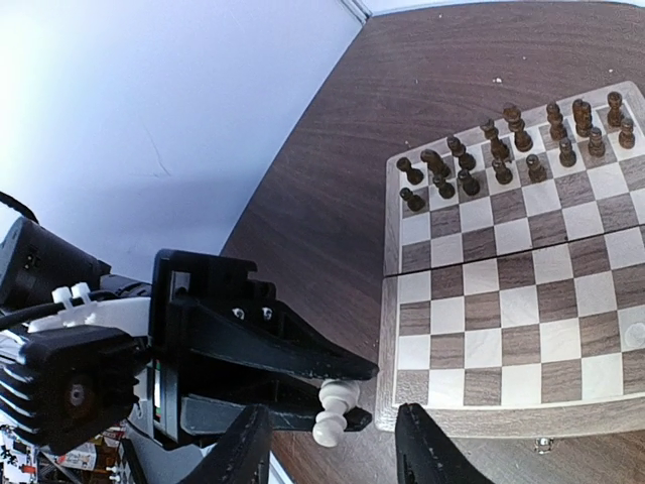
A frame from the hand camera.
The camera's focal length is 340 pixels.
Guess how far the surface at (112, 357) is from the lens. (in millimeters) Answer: 95
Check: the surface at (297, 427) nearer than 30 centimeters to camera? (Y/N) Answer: Y
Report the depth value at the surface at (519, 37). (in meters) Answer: 0.342
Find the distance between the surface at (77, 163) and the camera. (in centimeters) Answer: 45.7
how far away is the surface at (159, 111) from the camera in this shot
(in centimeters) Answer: 51.3
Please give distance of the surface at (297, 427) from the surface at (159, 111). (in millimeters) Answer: 564
